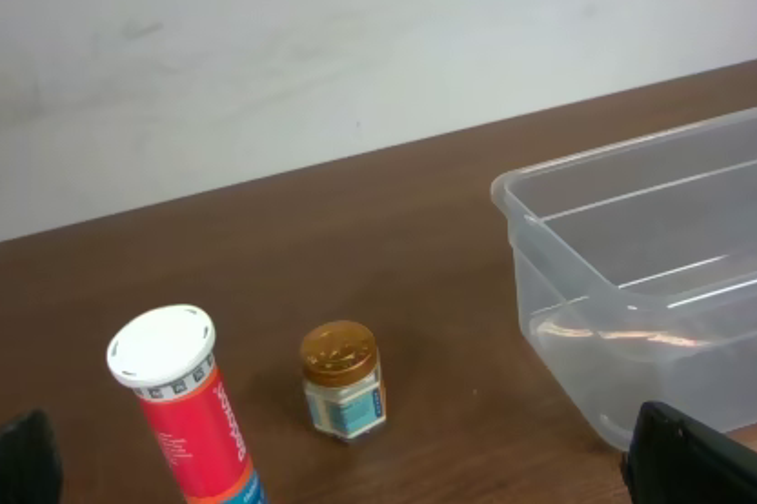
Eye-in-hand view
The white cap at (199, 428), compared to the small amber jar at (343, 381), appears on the left side in the image.
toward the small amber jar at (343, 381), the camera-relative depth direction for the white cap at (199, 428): farther
